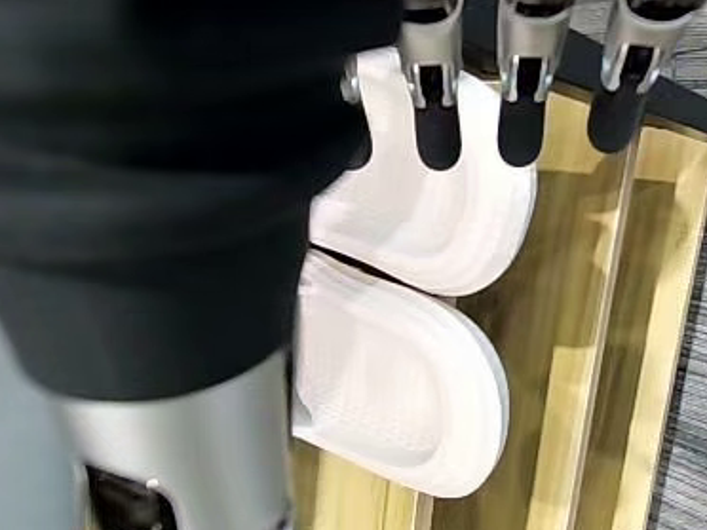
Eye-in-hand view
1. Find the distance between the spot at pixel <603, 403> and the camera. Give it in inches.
~22.5 inches
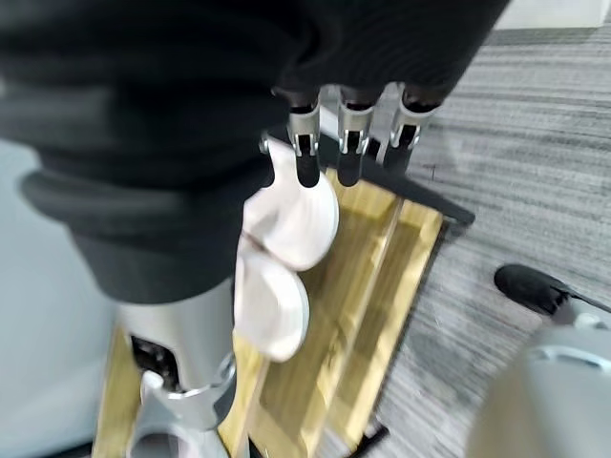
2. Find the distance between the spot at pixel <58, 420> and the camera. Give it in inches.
~16.1 inches
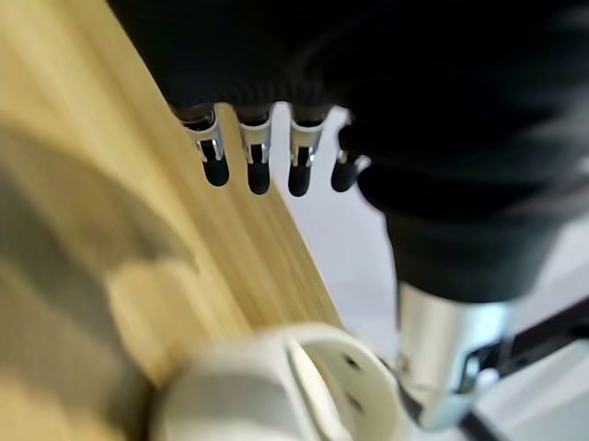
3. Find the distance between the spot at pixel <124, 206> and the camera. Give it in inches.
~6.5 inches
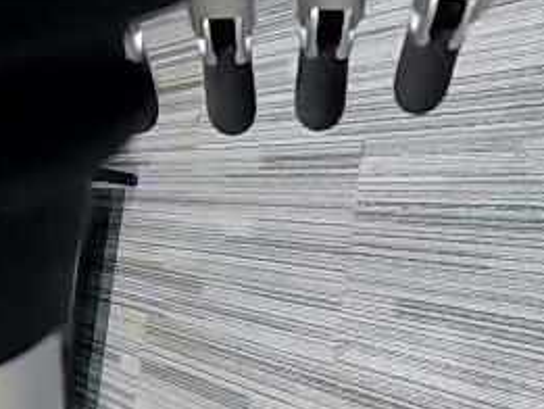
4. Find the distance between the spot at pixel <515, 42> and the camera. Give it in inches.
~29.2 inches
